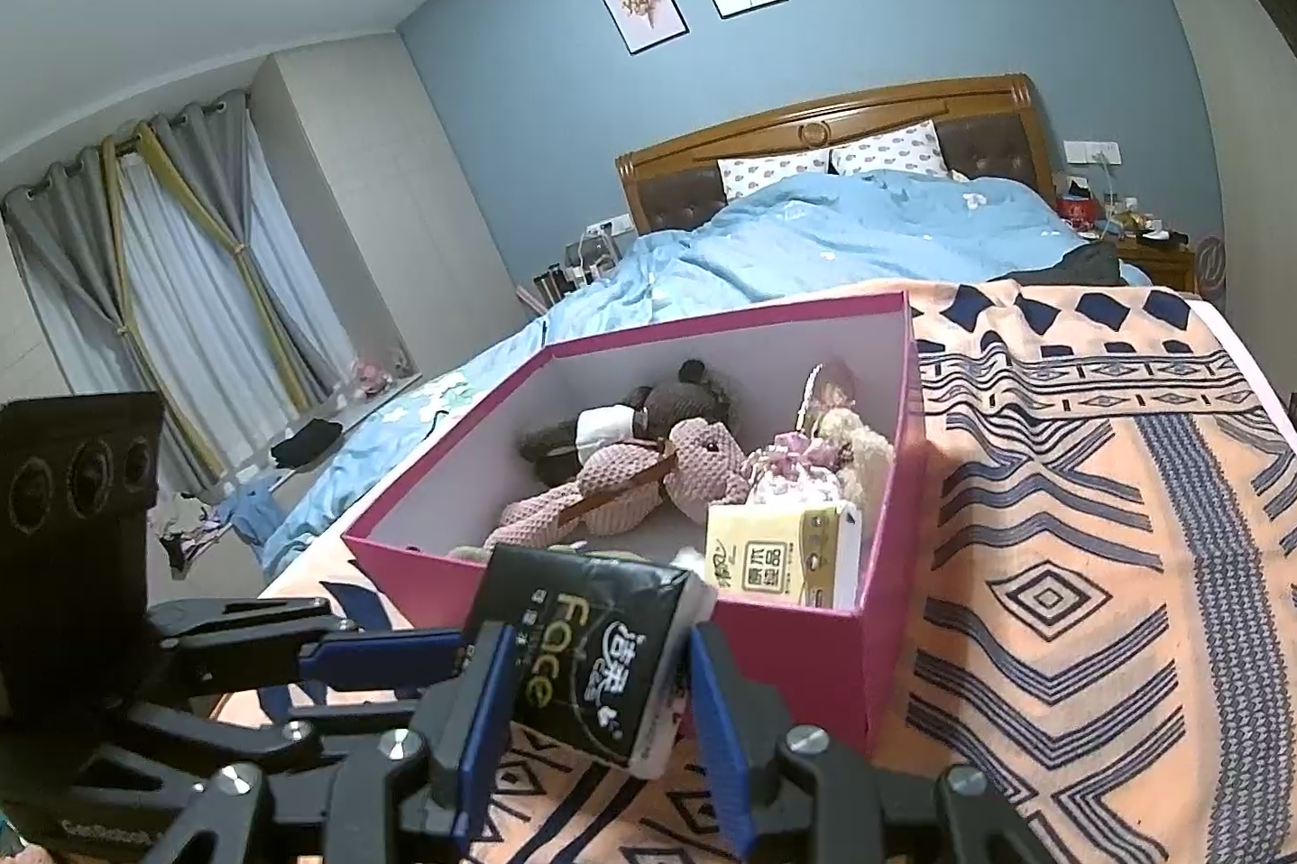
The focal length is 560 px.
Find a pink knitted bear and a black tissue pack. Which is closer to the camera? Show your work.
Pink knitted bear: pixel (620, 494), depth ≈ 33.0 cm
Black tissue pack: pixel (602, 657), depth ≈ 12.0 cm
Compare the depths: 12.0 < 33.0
Closer to the camera: black tissue pack
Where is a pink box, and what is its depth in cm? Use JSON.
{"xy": [818, 648], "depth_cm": 15.0}
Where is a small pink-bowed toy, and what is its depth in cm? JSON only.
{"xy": [791, 467], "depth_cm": 28.7}
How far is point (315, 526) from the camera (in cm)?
102.2
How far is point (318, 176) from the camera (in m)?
2.034
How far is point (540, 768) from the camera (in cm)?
25.5
